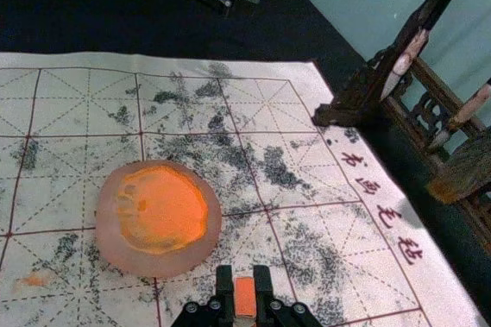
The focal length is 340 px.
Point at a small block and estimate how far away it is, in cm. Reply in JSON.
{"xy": [245, 297], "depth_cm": 15.2}
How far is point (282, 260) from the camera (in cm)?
26.5
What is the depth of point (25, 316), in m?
0.207
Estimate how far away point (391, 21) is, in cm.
47.8
